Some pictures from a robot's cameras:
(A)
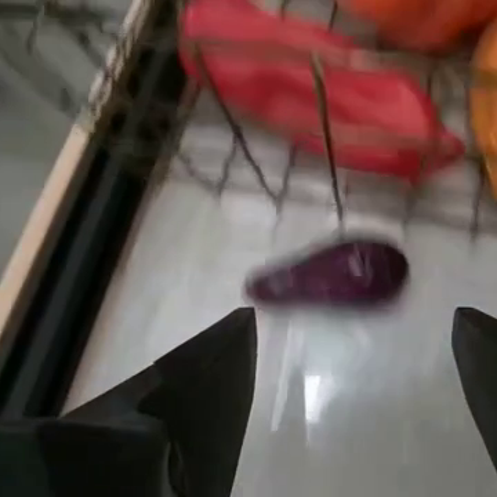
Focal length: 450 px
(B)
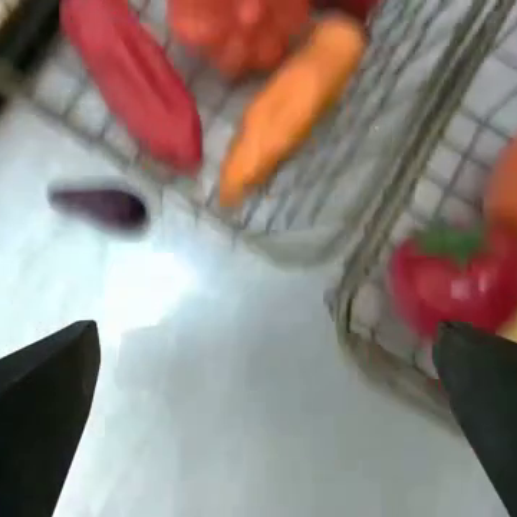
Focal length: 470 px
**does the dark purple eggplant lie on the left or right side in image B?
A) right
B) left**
B

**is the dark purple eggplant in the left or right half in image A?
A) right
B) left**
A

